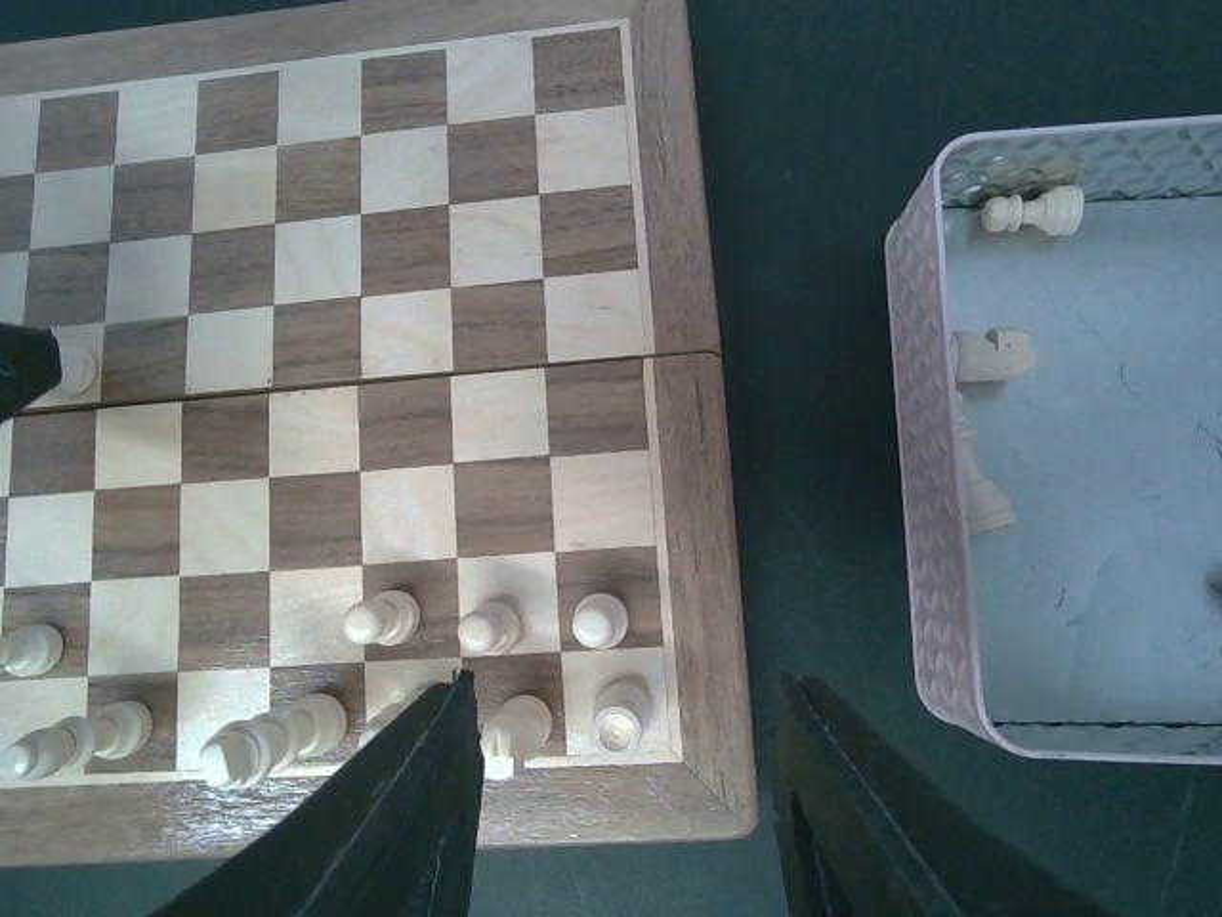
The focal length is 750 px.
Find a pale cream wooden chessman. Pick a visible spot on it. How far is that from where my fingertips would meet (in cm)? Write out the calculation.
Where the fingertips would meet: at (625, 720), depth ≈ 9.6 cm
Pale cream wooden chessman: at (117, 730), depth ≈ 22.1 cm
Ahead = object depth − fingertip depth = 22.1 − 9.6 = 12.5 cm
Right of the fingertips ≈ -14.8 cm
Down from the fingertips ≈ 4.7 cm
Straight-line distance = √(ahead² + right² + down²) = √(12.5² + (-14.8)² + 4.7²) = 19.9 cm
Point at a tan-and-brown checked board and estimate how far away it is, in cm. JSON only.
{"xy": [384, 285], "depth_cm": 24.6}
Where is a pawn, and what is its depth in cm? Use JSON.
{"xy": [388, 619], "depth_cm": 20.9}
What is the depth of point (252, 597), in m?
0.234
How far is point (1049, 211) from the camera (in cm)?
23.6
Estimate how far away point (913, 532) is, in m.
0.233
